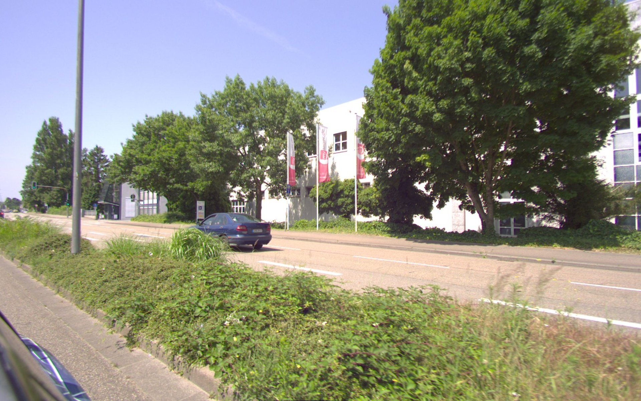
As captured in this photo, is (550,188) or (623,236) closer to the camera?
(623,236)

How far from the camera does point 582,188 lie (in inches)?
594

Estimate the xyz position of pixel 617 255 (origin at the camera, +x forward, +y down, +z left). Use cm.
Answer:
(1088, 179, -988)

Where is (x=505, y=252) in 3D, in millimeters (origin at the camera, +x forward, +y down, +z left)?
(11891, 1850, -6780)

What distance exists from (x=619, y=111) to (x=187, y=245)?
16.6 metres

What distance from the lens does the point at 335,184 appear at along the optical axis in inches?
979

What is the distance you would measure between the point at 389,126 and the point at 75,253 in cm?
1136

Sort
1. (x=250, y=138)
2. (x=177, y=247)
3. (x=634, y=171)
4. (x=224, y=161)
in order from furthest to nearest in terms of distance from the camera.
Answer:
(x=224, y=161) > (x=250, y=138) > (x=634, y=171) > (x=177, y=247)

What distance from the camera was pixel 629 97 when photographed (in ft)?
37.8

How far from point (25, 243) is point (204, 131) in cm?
1944

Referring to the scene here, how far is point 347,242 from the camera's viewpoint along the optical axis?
1617cm

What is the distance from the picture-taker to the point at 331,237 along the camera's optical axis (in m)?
18.2

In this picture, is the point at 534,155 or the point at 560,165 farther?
the point at 534,155

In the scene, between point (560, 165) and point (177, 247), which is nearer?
point (177, 247)

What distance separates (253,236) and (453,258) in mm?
6569

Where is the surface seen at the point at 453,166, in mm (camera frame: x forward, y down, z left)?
(15728, -1519, -6538)

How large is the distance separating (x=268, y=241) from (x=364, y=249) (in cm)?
436

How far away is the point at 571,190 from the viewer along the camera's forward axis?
14.0 meters

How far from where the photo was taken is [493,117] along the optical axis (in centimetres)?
1335

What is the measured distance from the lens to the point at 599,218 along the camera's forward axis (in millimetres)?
14322

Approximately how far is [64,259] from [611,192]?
2123 centimetres

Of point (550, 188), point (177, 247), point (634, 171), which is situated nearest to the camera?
point (177, 247)

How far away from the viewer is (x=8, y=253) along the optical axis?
9.04 meters
